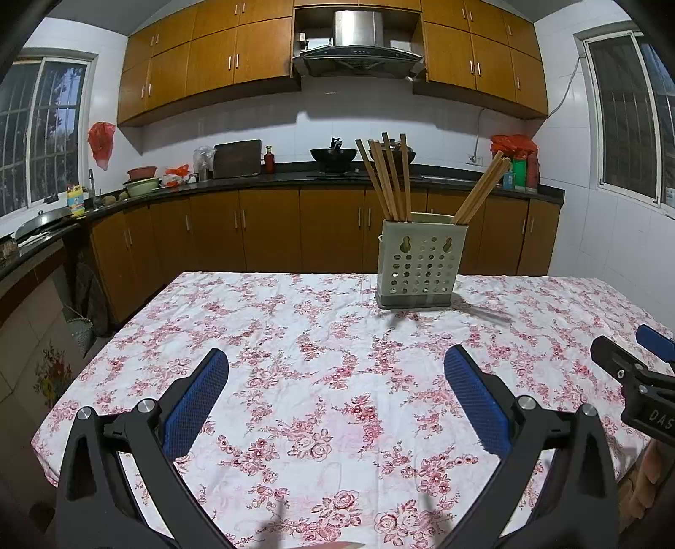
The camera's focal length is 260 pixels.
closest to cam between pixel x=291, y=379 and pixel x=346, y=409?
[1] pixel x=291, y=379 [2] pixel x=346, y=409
[2] pixel x=346, y=409
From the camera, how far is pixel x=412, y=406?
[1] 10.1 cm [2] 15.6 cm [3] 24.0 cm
[3] 24.0 cm
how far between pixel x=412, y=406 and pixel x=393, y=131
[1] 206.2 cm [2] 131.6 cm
[1] 206.2 cm
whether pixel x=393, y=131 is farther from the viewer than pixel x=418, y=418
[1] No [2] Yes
[2] Yes
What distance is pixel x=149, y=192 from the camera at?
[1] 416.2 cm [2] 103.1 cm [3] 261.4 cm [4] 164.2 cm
[4] 164.2 cm
